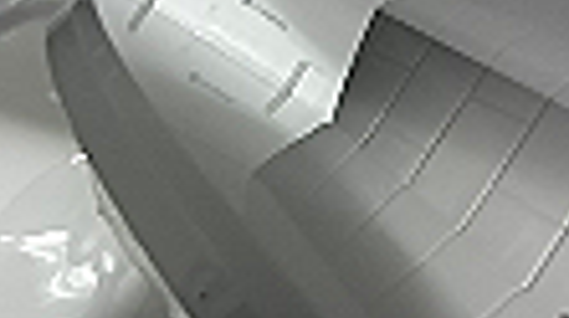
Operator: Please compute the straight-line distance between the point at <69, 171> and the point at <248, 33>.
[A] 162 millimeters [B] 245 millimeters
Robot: [A]
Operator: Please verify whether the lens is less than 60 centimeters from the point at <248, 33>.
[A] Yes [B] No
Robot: [A]
